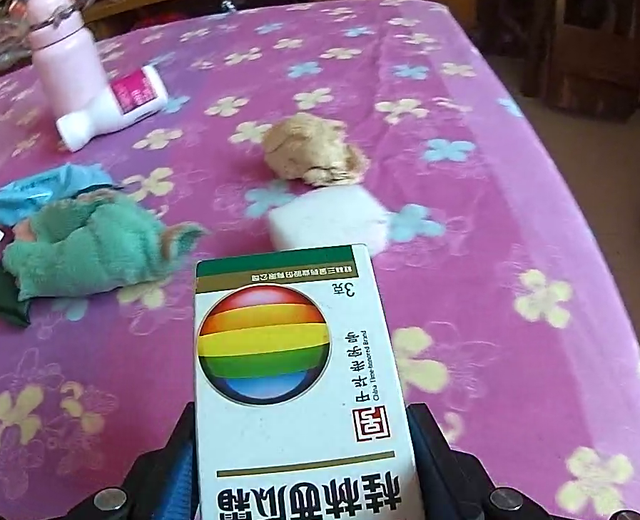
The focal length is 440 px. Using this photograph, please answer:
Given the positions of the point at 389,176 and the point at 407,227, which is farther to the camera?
the point at 389,176

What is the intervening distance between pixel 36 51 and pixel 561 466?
0.524 metres

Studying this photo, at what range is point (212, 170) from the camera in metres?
0.331

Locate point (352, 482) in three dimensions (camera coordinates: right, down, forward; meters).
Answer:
(0.007, 0.048, 0.087)

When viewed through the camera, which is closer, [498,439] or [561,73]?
[498,439]

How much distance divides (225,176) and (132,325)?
0.453 ft

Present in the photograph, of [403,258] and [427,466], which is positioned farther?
[403,258]

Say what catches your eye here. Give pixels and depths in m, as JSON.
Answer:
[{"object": "crumpled brown paper", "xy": [313, 150], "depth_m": 0.278}, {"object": "rainbow ball", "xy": [265, 345], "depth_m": 0.107}, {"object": "white sponge block", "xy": [331, 218], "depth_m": 0.237}]

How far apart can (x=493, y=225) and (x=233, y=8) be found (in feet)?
4.436

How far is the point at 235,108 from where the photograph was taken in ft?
1.306

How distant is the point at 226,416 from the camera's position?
0.095m

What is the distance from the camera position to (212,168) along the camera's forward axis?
33.3cm

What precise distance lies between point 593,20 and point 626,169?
1.853 feet

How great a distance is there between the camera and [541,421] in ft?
0.592

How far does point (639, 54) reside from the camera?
101.2 centimetres

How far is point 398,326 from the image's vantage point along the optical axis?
0.732 ft

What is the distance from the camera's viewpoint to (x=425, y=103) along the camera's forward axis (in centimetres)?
37.8

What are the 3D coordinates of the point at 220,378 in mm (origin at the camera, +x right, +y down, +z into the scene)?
(-24, 28, 101)
